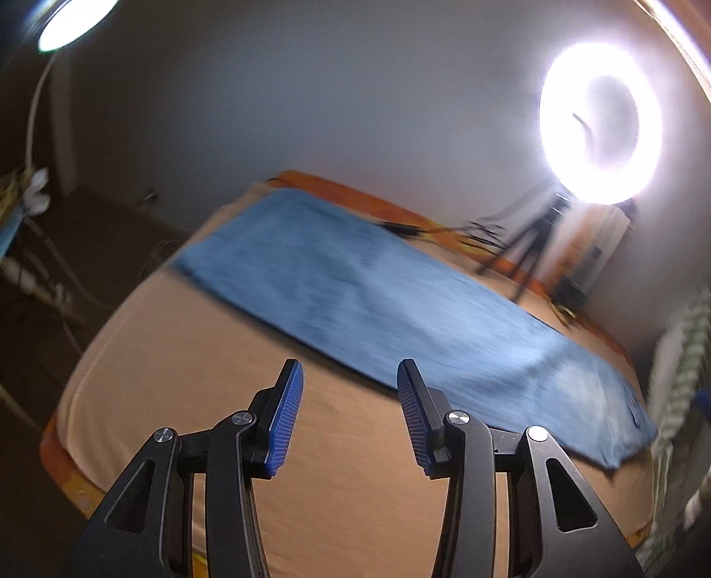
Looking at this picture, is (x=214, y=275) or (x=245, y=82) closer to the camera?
(x=214, y=275)

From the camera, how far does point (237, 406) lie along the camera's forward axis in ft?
0.634

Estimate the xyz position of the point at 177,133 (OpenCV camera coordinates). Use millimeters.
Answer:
(-449, -422, 512)

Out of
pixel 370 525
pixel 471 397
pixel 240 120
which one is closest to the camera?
pixel 370 525

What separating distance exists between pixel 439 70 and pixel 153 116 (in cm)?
71.3

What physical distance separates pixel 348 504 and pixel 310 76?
2.047 feet

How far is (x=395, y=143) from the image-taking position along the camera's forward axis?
0.465 metres

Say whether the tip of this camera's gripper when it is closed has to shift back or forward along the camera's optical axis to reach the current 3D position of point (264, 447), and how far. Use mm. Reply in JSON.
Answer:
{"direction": "back", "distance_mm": 66}

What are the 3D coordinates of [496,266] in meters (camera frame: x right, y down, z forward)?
(0.278, -0.055, 0.468)

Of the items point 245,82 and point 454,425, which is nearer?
point 454,425

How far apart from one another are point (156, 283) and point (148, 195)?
68.5 cm

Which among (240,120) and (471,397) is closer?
(471,397)

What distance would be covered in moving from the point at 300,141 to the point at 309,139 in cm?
2.0

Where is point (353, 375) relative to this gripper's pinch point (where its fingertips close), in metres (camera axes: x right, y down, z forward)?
(0.003, 0.038, 0.112)

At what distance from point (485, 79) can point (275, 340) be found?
0.523 m

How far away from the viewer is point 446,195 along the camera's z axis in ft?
1.680

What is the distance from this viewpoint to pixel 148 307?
224 millimetres

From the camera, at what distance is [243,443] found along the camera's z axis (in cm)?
6.6

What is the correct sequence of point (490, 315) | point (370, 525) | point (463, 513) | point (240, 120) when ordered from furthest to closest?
point (240, 120), point (490, 315), point (370, 525), point (463, 513)

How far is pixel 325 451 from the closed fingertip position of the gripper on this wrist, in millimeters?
106

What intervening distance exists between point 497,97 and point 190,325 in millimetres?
571

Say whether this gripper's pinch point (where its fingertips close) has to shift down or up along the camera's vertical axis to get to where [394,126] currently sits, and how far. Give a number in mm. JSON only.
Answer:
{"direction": "up", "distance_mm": 353}

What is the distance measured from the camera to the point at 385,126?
0.444m

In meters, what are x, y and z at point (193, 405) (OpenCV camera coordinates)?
(-0.126, 0.088, 0.181)

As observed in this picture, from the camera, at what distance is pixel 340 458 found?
0.612 ft

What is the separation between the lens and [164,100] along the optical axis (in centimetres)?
44.5

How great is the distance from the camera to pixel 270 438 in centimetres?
6.7
